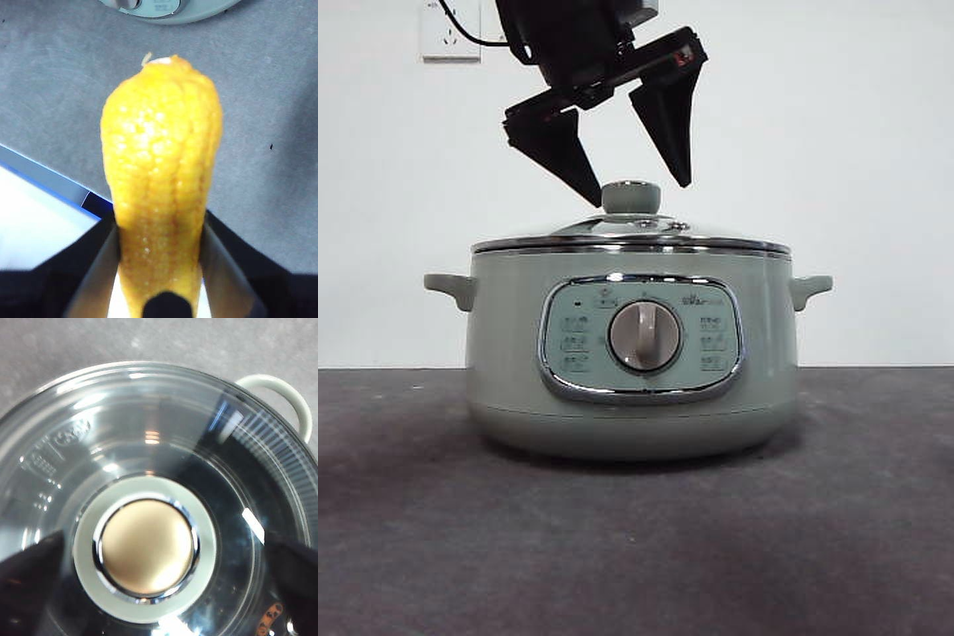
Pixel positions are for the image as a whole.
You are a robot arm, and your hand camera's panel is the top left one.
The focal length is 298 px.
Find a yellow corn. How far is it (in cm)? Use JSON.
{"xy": [161, 172], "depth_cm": 9.5}
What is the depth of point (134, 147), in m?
0.09
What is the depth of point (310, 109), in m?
0.31
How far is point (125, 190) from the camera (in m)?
0.10
